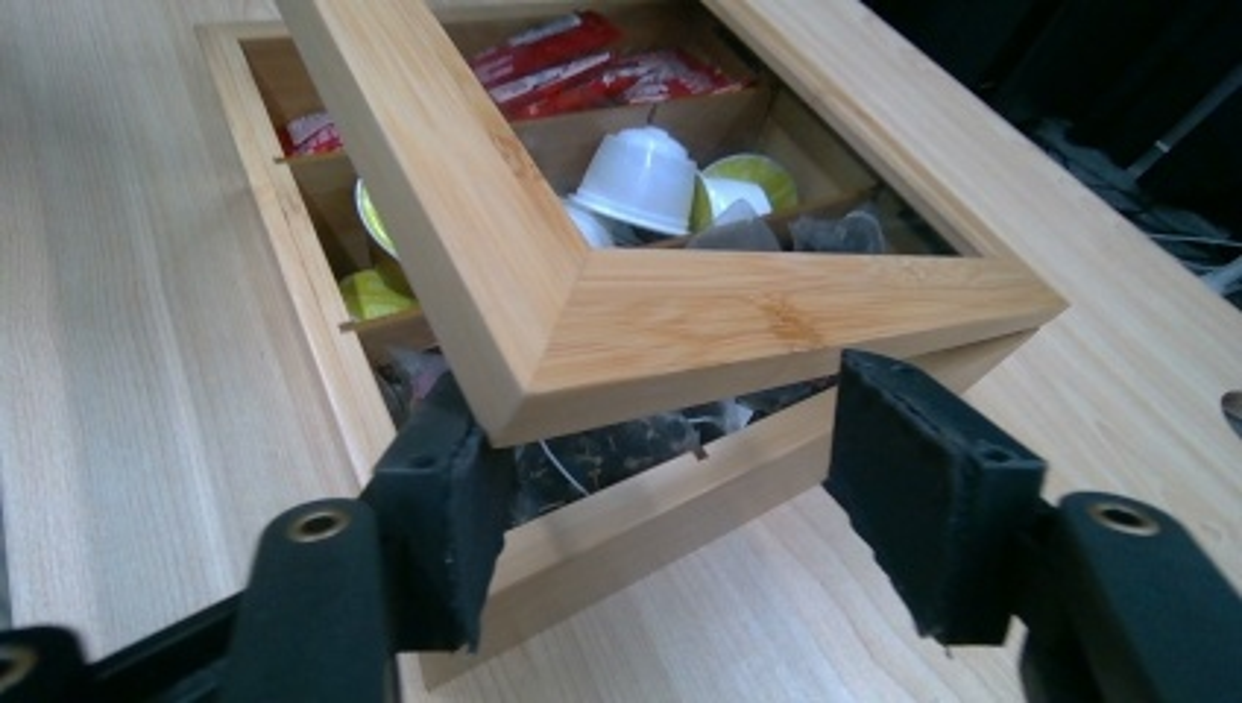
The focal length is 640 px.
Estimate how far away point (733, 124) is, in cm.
28.6
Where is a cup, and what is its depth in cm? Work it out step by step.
Pixel: (637, 188)
Endpoints: (591, 158), (691, 192)
Size in the image = sqrt((691 - 591)^2 + (192 - 158)^2) = 106 px
Actual size: about 4.0 cm
Distance from the camera = focal length * actual size / size in the image = 640 * 4.0 / 106 = 24.2 cm
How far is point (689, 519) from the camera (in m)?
0.179
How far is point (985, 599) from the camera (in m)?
0.072
